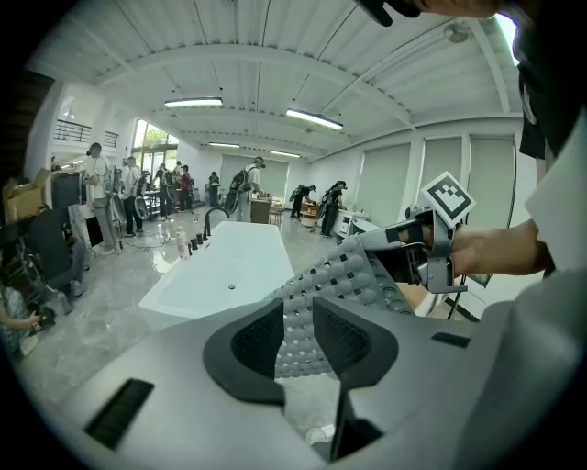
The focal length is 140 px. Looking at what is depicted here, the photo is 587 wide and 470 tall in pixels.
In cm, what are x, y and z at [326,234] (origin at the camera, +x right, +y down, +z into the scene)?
(83.2, 6.1, 367.7)

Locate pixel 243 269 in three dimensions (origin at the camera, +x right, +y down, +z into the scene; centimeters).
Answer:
(-32.3, 22.9, 80.9)

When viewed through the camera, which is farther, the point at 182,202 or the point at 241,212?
the point at 182,202

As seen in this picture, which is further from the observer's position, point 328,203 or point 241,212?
point 328,203

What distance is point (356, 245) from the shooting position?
17.3 centimetres

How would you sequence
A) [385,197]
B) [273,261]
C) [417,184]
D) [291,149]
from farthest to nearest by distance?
[291,149]
[385,197]
[417,184]
[273,261]

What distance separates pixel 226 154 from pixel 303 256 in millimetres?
4976

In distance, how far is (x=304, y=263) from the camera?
211.4cm

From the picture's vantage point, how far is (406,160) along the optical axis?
7.030 ft

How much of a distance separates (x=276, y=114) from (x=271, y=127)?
2.617 ft

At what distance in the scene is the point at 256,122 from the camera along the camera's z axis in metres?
3.10

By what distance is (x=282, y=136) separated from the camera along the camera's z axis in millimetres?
3940

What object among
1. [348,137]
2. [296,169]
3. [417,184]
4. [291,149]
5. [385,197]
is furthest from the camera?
[296,169]

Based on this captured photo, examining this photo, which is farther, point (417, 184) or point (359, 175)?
point (359, 175)

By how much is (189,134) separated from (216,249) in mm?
5240

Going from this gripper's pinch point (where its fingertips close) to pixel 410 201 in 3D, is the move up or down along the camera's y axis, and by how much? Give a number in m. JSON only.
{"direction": "up", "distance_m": 0.622}

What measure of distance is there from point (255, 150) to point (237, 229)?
4.68 metres

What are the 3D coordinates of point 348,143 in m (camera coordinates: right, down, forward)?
(1.443, -2.464, 3.342)

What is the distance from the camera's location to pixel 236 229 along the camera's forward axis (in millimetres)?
1458

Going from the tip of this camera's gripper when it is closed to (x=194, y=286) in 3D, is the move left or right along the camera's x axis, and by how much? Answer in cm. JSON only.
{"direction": "left", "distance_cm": 50.2}

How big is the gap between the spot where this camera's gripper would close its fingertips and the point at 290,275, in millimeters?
727

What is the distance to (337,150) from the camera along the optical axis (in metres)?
4.03

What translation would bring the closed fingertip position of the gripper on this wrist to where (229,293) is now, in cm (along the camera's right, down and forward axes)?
(-32.3, 23.7, 48.3)

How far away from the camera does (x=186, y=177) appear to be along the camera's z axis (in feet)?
11.17

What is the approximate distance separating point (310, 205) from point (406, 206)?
2.96 m

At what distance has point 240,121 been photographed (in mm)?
3017

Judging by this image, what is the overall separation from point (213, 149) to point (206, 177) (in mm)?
1131
